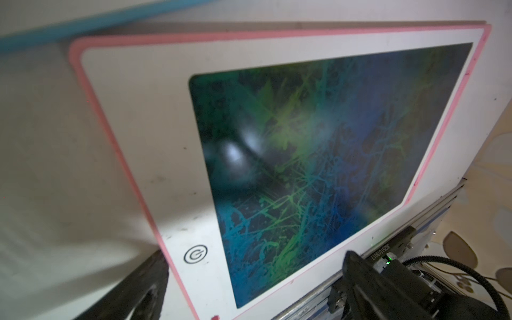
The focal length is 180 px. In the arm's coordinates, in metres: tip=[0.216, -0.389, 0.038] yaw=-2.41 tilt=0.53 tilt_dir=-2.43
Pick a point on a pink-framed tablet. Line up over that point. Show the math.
Pink-framed tablet: pixel (276, 137)
Where the gripper would land: (238, 231)
Offset right in the image: about 0.022 m
Offset up in the image: about 0.056 m
Image right, in the arm's axes = (cos(yaw), sin(yaw)) = (cos(-2.41), sin(-2.41)) = (-0.744, -0.668)
Image up, in the arm's axes = (-sin(yaw), cos(yaw)) = (0.668, -0.744)
Move = offset right * image right + offset up * image up = 0.022 * (-0.744, -0.668) + 0.056 * (0.668, -0.744) = (0.021, -0.056) m
Target = tip + move = (0.216, -0.389) + (0.021, -0.056) = (0.237, -0.445) m
Length of the move = sqrt(0.021^2 + (-0.056)^2) = 0.060 m
Lined up before the move (within 0.02 m)? 0.060 >= 0.02, so no
